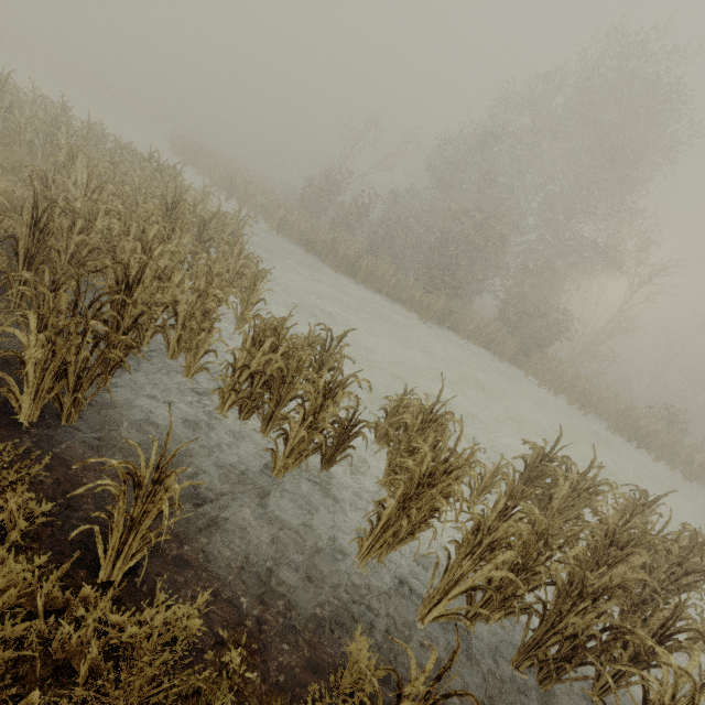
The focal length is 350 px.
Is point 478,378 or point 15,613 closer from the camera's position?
point 15,613

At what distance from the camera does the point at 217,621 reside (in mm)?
2955

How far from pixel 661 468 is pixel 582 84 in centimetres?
2062

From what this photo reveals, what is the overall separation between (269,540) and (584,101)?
25367 mm

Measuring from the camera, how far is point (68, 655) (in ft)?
7.68

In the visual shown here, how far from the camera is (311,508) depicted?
459 centimetres

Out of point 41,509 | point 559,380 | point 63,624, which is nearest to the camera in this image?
point 63,624

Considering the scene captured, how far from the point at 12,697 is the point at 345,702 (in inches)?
89.6

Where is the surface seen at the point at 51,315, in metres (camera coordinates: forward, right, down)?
(3.24, -2.77, -0.34)

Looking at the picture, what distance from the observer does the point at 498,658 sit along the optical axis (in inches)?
157

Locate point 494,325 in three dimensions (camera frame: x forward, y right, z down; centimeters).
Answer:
(2111, 848, -162)

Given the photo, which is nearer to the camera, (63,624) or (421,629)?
(63,624)

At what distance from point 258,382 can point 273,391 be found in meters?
0.45

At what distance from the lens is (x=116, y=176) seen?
9.85 metres

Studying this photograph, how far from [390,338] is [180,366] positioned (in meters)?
9.13

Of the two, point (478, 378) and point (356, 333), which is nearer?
point (356, 333)

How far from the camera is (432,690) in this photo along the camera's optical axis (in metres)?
2.25

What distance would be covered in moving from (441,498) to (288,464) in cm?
196

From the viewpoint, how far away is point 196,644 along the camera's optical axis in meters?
2.76

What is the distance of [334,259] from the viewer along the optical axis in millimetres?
19625

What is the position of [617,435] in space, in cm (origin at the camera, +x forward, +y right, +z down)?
(1873, 1408, 442)

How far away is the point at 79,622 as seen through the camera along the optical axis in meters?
2.53

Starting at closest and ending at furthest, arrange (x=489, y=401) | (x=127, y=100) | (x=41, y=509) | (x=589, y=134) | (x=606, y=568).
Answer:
1. (x=41, y=509)
2. (x=606, y=568)
3. (x=489, y=401)
4. (x=589, y=134)
5. (x=127, y=100)
